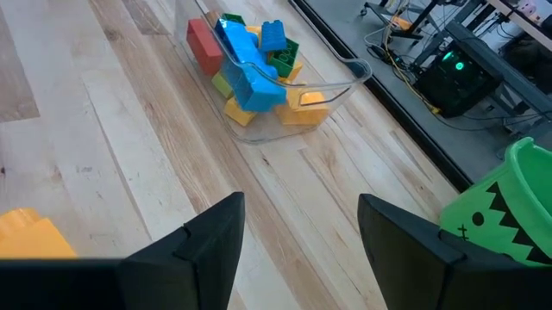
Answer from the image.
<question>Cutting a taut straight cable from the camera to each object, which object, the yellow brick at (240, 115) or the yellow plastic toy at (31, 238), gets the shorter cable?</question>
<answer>the yellow plastic toy</answer>
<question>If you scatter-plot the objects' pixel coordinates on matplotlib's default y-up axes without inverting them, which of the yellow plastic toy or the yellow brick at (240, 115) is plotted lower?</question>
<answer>the yellow brick</answer>
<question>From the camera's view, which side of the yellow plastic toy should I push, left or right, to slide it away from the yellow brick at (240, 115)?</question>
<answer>right</answer>
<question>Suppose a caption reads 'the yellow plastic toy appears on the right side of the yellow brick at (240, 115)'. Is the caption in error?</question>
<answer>yes</answer>
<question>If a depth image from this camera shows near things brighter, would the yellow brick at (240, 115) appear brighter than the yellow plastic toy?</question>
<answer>no</answer>
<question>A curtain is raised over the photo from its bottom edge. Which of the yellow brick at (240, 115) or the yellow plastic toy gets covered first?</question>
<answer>the yellow plastic toy</answer>
